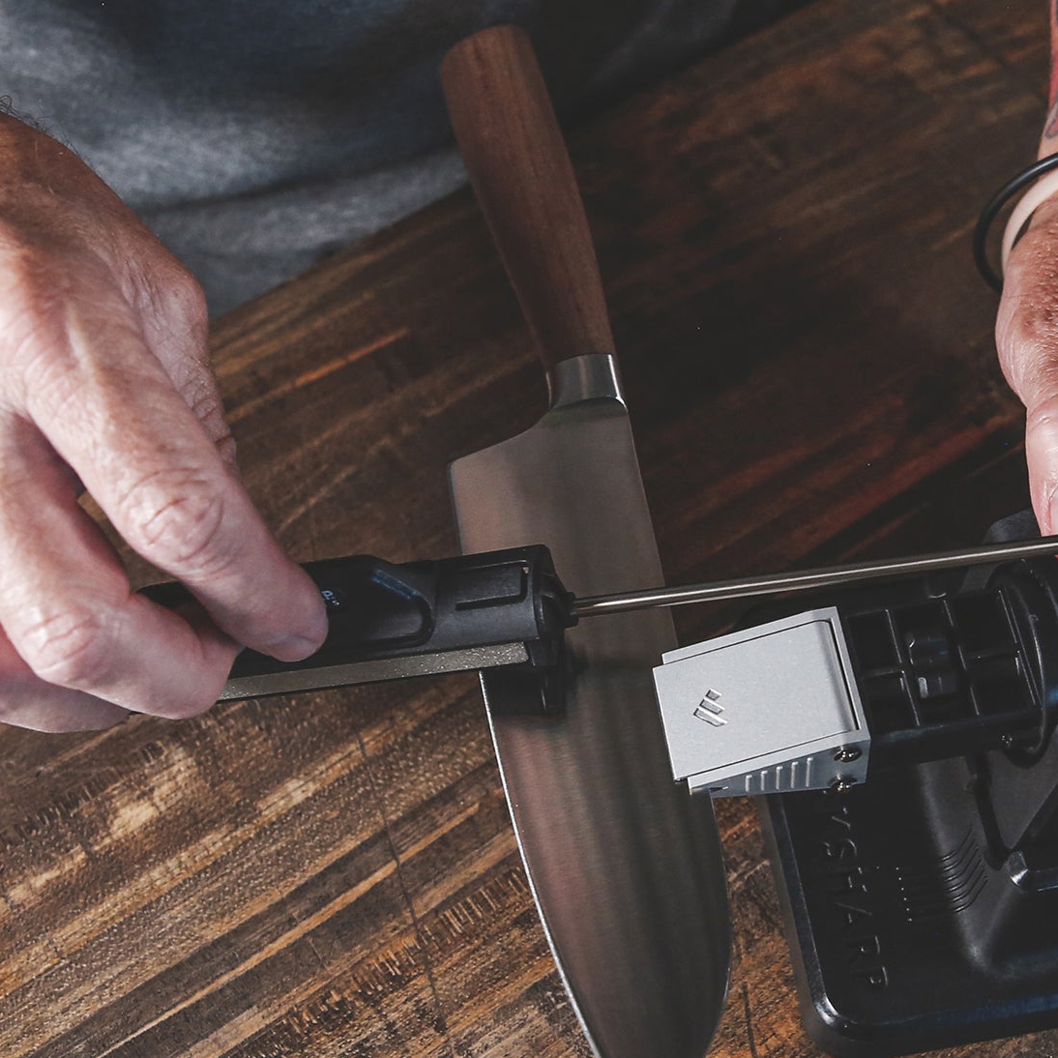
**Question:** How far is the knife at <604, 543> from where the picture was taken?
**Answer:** Roughly 56.7 centimeters.

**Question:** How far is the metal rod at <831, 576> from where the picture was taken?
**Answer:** Roughly 51.5 centimeters.

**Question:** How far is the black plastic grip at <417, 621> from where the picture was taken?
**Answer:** Roughly 50.6 centimeters.

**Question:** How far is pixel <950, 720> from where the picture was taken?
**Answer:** Roughly 48.2 centimeters.

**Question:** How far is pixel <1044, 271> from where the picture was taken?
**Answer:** Roughly 56.0 centimeters.

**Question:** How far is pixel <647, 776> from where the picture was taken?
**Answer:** Roughly 53.7 centimeters.

